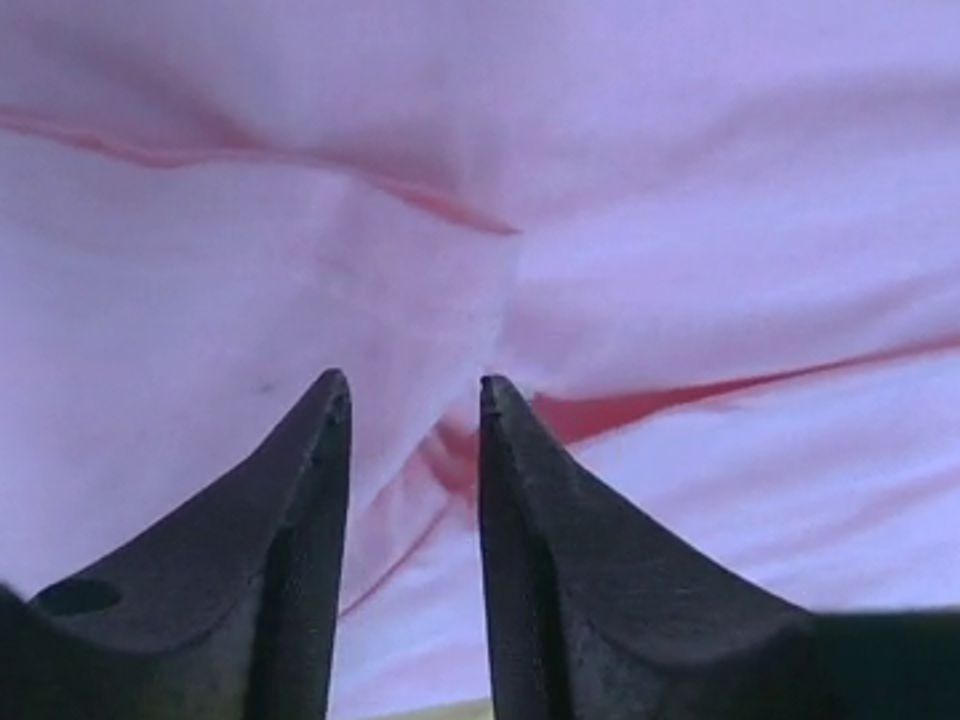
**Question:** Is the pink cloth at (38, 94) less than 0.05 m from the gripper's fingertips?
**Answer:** no

